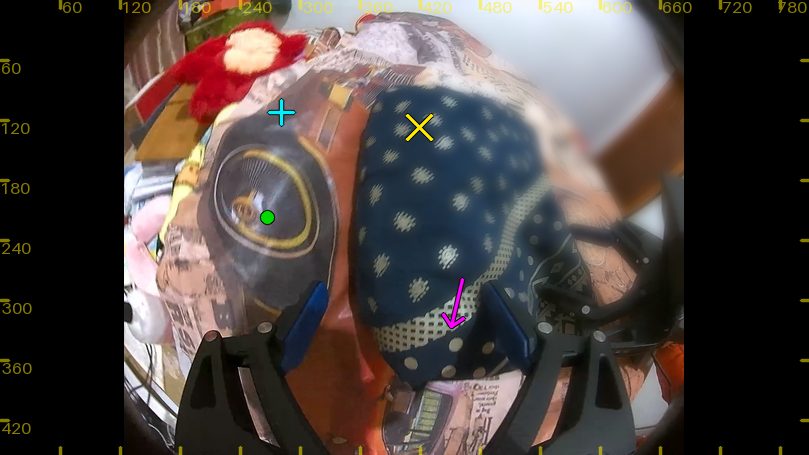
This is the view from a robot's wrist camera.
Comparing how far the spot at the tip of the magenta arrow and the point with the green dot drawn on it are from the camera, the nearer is the spot at the tip of the magenta arrow.
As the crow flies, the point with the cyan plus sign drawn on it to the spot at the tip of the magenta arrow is 8 inches.
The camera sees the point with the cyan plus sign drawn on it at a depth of 6 inches.
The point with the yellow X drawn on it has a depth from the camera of 5 inches.
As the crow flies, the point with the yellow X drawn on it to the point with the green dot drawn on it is 5 inches.
